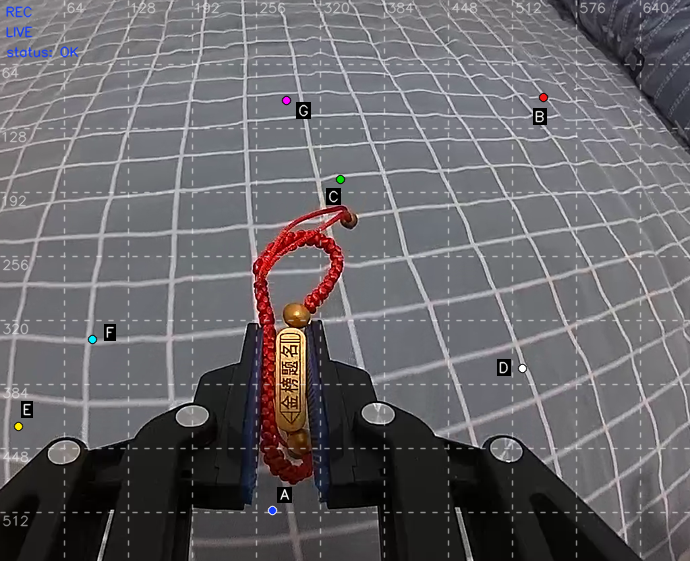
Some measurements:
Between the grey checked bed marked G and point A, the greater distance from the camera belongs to the grey checked bed marked G.
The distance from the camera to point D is twenty-three centimetres.
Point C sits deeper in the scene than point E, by thirteen centimetres.
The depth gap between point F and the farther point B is twenty-two centimetres.
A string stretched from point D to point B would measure thirty-four centimetres.
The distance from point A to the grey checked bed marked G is thirty-one centimetres.
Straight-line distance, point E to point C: twenty-seven centimetres.
